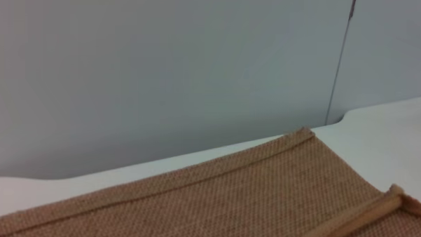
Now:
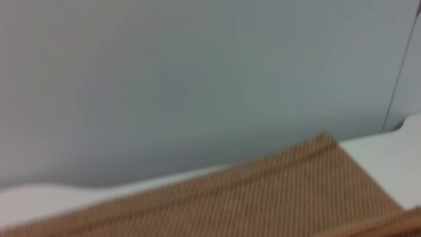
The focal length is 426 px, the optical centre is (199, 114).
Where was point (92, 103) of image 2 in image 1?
[50, 100]
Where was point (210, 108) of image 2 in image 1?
[165, 104]
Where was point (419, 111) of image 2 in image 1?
[357, 106]
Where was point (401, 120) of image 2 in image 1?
[342, 114]
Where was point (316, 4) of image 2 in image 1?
[257, 7]
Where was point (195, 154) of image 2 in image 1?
[152, 148]
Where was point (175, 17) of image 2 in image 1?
[128, 18]
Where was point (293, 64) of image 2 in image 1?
[240, 62]
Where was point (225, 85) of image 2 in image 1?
[178, 83]
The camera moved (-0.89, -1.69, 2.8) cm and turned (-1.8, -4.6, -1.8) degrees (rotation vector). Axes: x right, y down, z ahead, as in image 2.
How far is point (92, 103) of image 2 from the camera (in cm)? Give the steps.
In image 1: (50, 100)
Lens distortion: small
With the camera's turn undone = (50, 100) rotated by (1.8, 4.6, 1.8) degrees = (88, 83)
Disparity in y = 83 - 103 = -20 px
Pixels from centre = 83 - 114 = -31 px
Depth = (focal length * move down - pixels from centre * move ahead) / disparity = (426 * (-1.69) - (-31) * 2.8) / (-20) = (-719.94 - (-86.8)) / (-20) = -633.14 / (-20) = 31.7 cm
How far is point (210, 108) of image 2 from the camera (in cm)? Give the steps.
In image 1: (165, 104)
Lens distortion: small
With the camera's turn undone = (165, 104) rotated by (1.8, 4.6, 1.8) degrees = (200, 90)
Disparity in y = 90 - 108 = -18 px
Pixels from centre = 90 - 114 = -24 px
Depth = (focal length * move down - pixels from centre * move ahead) / disparity = (426 * (-1.69) - (-24) * 2.8) / (-18) = (-719.94 - (-67.2)) / (-18) = -652.74 / (-18) = 36.3 cm
